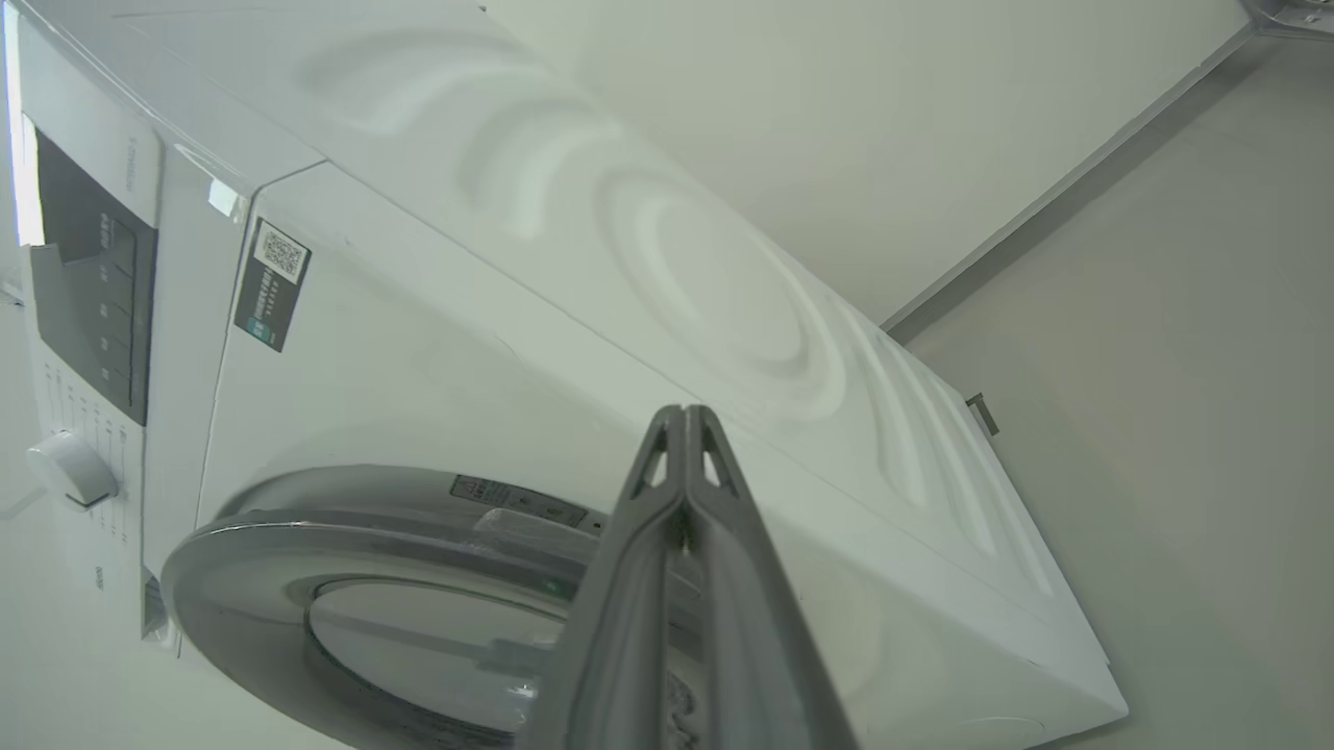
Is the narrow pale warning label narrow enough for the robot's fingers, which open to 0.01 m? Answer in JSON.
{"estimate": false}

Imagine sliding the big white front-loading washing machine at 387,279 to where the narrow pale warning label at 279,256 is: how far left/right, up/down and forward/back does it go, by the camera's axes? Report lengths in m. Positive means left and up and forward. Answer in JSON.
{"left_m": 0.041, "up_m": 0.009, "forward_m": -0.005}

